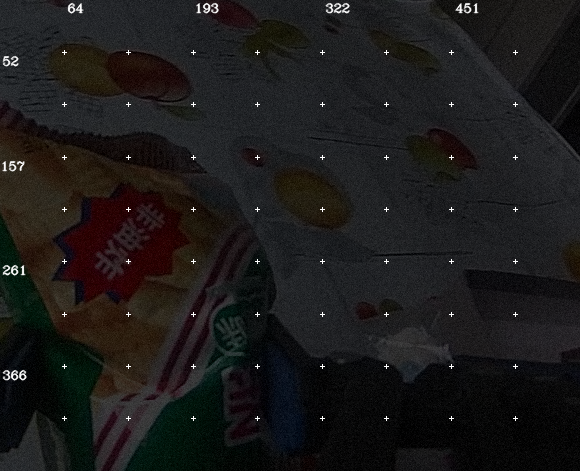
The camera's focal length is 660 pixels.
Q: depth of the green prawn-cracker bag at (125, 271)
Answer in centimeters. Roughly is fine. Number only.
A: 12
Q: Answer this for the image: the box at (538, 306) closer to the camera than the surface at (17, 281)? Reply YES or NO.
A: NO
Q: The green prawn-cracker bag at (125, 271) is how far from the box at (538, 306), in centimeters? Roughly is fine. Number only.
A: 37
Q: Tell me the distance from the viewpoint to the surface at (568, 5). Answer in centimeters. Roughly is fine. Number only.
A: 226
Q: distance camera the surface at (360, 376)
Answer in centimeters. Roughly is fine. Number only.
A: 10
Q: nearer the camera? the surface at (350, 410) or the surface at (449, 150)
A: surface at (350, 410)
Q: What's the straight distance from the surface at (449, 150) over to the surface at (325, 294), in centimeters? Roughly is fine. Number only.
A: 25
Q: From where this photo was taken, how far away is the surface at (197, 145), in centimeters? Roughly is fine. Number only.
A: 40
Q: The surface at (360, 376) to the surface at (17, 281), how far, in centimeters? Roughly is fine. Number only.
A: 7
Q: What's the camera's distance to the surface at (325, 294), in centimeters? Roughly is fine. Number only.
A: 36
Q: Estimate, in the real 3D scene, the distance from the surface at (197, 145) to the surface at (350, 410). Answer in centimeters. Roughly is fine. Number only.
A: 33
